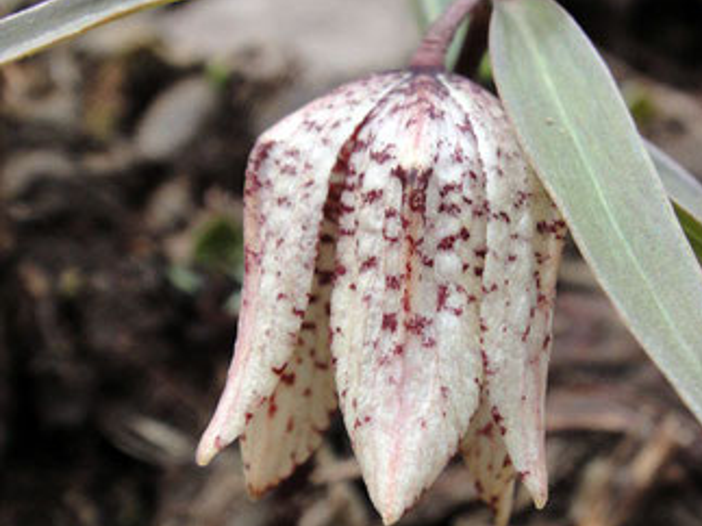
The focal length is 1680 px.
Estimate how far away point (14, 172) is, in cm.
17.2
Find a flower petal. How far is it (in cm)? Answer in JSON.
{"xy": [409, 290], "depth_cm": 10.1}
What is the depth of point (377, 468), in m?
0.099
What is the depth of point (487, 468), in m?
0.109
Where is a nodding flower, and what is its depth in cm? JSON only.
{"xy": [394, 294], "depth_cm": 10.1}
